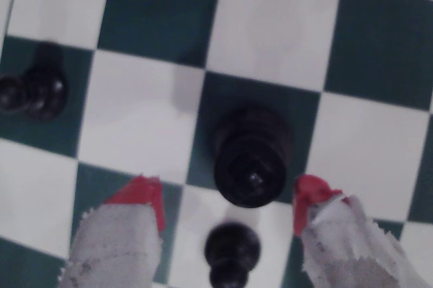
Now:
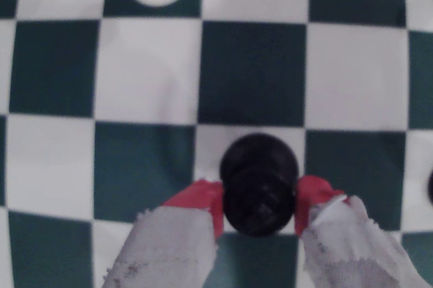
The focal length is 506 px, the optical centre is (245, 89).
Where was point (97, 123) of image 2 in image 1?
[208, 74]
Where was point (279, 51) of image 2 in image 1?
[418, 27]
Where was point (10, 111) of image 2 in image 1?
[99, 46]
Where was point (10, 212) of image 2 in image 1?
[80, 165]
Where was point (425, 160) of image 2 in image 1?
out of view
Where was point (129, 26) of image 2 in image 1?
out of view
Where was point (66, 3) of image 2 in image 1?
out of view
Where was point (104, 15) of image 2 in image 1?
out of view
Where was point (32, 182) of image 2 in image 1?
[115, 132]
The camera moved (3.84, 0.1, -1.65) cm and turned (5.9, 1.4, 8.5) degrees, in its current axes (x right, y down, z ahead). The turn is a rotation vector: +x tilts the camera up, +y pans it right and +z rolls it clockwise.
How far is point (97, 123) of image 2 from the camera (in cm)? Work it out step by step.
In image 1: (208, 74)
Lens distortion: too large to triangulate
Depth by eye ≈ 17.5 cm
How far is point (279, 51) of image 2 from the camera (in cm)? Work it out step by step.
In image 1: (418, 27)
Lens distortion: too large to triangulate
Depth by eye ≈ 17.6 cm
